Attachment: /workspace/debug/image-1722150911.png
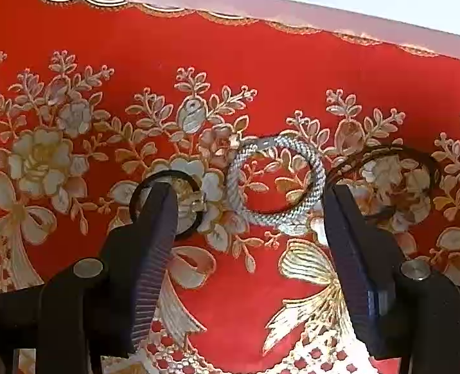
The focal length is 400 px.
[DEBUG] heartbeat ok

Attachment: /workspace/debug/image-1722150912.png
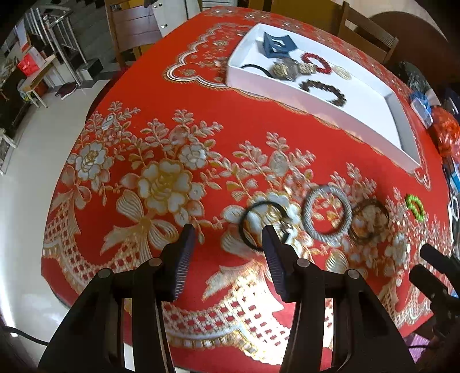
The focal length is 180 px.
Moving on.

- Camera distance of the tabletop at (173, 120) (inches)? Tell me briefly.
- Maybe 6.9 inches.
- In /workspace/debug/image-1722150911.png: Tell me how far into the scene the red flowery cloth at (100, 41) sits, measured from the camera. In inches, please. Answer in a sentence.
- It's about 10.9 inches away.
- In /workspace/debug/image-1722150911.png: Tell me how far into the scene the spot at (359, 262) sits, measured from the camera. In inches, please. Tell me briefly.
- Around 3.5 inches.
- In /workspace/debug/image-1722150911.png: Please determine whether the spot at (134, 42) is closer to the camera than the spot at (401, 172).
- no
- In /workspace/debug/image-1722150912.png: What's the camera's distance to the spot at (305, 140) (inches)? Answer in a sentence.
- It's roughly 7.1 inches from the lens.
